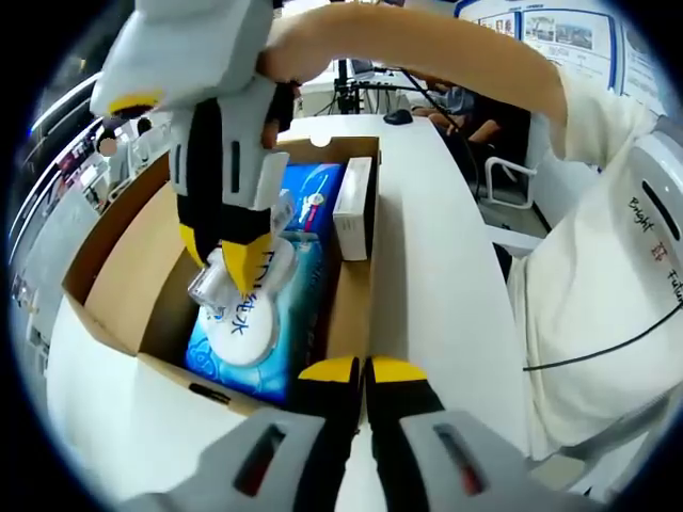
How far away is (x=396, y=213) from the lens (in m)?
0.298

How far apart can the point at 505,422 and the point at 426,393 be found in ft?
0.515

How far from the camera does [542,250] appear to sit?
25.2 cm

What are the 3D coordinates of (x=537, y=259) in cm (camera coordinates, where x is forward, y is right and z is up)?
(25.2, 26.7, 0.0)

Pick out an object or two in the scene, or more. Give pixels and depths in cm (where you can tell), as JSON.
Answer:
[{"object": "small white carton", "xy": [354, 208], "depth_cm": 19.8}, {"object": "open cardboard shoe box", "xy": [350, 309], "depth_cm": 20.6}, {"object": "chair", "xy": [507, 176]}, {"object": "clear cap", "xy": [208, 288]}]

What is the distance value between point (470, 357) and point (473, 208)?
0.746 feet

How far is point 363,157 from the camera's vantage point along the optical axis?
271mm

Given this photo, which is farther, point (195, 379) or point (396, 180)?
point (396, 180)

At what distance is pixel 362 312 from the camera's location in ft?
0.673

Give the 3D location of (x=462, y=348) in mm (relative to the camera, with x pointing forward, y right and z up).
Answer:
(181, 99, -82)

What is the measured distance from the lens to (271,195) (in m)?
0.106

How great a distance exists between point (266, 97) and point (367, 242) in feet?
0.572

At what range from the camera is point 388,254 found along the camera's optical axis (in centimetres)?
25.3

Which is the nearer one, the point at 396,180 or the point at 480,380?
the point at 480,380

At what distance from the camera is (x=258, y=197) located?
9.9 cm

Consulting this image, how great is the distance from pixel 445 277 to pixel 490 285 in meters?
0.056

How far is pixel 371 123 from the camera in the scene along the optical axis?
1.849 feet

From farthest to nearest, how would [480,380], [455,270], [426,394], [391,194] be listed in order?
1. [391,194]
2. [455,270]
3. [480,380]
4. [426,394]
